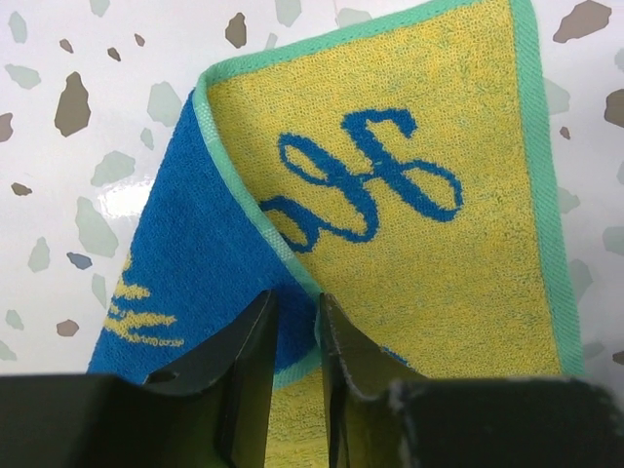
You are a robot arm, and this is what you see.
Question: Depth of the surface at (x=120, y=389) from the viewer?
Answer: 1.5 in.

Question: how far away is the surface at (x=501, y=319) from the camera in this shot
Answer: 6.0 in.

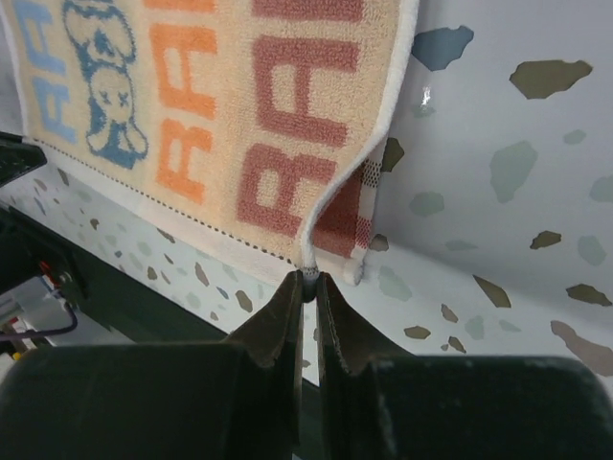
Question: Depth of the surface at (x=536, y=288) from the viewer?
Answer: 5.5 in.

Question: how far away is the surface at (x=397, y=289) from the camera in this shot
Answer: 7.0 in.

